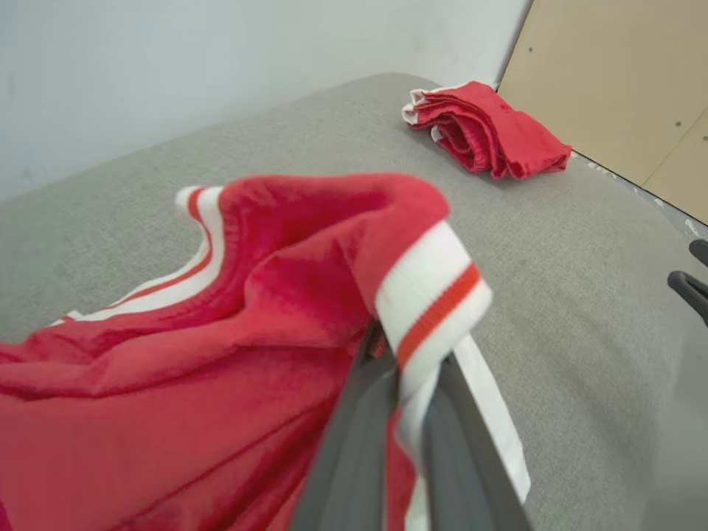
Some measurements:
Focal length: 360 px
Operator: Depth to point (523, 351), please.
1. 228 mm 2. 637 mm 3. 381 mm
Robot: 1.
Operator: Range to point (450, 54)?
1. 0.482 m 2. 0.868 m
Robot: 2.
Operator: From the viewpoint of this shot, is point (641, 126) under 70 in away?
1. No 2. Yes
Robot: 2.
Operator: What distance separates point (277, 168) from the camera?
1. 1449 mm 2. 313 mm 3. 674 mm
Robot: 2.
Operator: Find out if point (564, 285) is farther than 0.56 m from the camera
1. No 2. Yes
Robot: 1.
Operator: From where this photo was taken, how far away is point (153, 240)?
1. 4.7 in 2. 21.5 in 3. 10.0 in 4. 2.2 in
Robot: 3.
